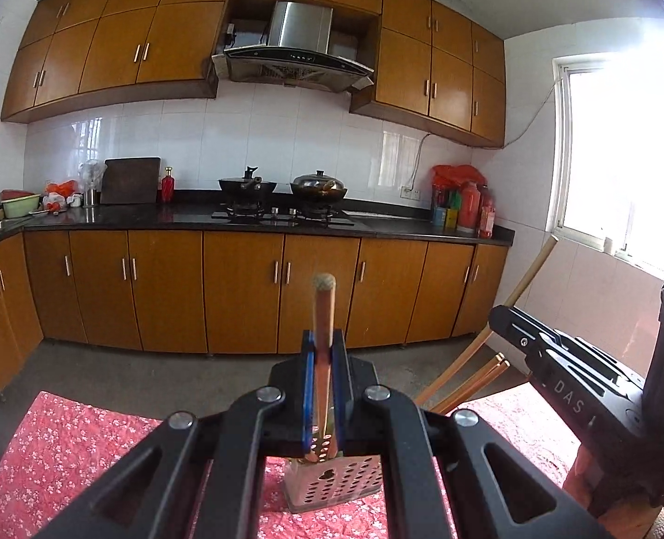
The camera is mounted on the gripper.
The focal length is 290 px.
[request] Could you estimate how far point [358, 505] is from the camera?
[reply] Close to 28.0 centimeters.
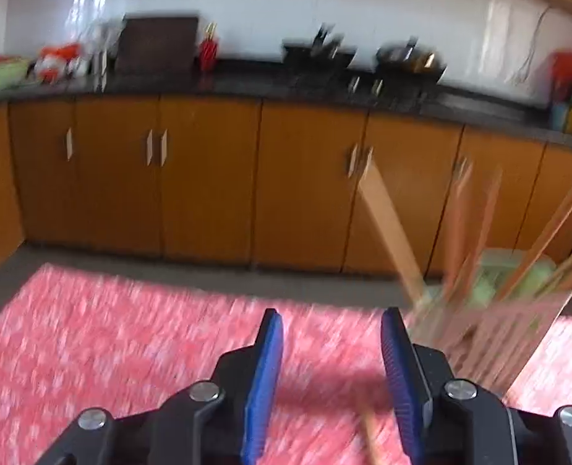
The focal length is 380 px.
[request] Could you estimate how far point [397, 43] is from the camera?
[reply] Close to 166.6 centimeters.
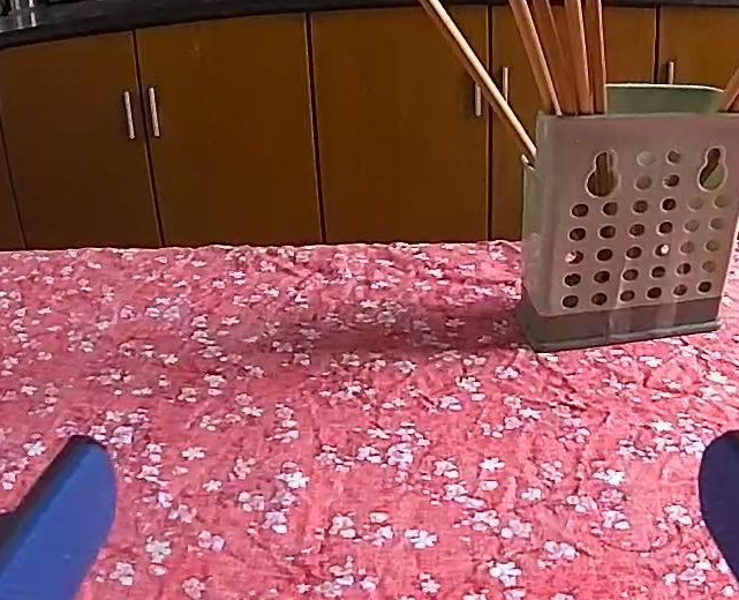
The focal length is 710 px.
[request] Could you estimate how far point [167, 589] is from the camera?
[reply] Close to 26.9 centimeters.
